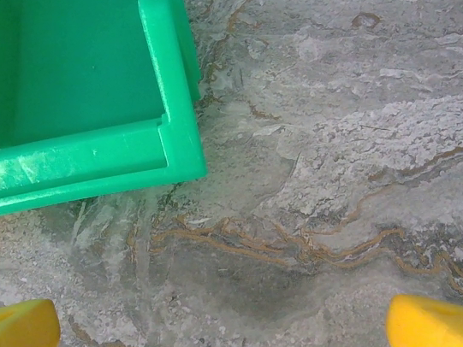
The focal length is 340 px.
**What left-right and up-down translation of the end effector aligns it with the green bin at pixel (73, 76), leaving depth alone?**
0.089 m to the left, 0.047 m up.

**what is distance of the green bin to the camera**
0.200 m.

